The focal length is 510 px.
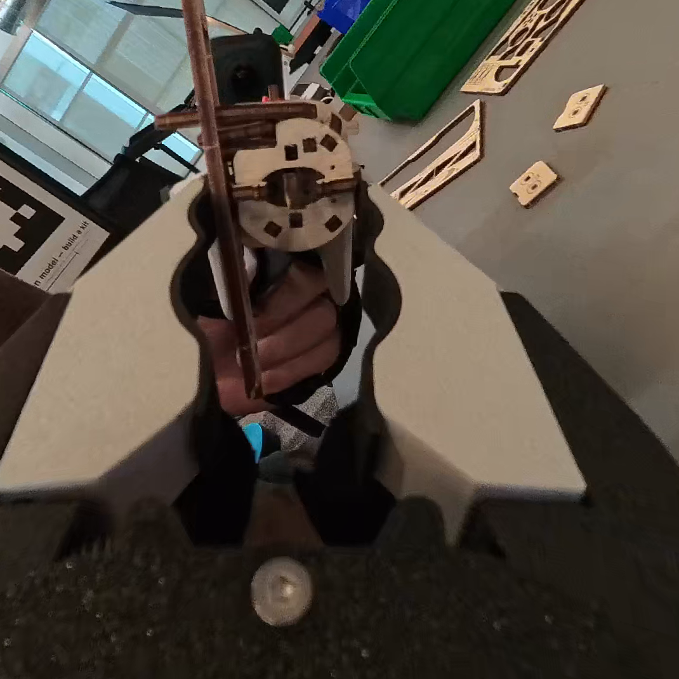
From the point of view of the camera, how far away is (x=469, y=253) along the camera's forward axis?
0.334m

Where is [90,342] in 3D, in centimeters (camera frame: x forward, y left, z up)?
(8.1, 4.1, 0.0)

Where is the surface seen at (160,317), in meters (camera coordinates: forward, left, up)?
(0.086, 0.031, 0.004)

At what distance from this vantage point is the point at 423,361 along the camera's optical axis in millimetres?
83

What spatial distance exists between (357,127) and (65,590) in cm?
75.9

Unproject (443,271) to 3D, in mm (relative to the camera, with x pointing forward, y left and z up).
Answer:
(100, -20, 14)

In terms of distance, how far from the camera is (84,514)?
6.4 cm

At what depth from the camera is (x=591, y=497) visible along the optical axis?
2.74 inches

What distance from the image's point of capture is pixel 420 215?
41.8cm

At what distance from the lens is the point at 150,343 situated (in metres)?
0.082

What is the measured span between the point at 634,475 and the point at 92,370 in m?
0.075

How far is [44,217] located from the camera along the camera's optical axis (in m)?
0.702

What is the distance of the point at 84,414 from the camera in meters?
0.072

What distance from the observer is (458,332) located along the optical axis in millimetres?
88
